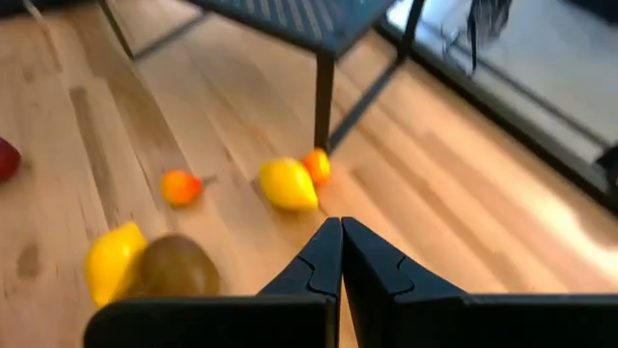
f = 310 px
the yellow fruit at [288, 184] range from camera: 27.5 cm
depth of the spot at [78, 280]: 26.2 cm
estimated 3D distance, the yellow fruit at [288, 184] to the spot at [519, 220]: 22.2 cm
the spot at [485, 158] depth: 33.8 cm
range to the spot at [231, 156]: 33.7 cm
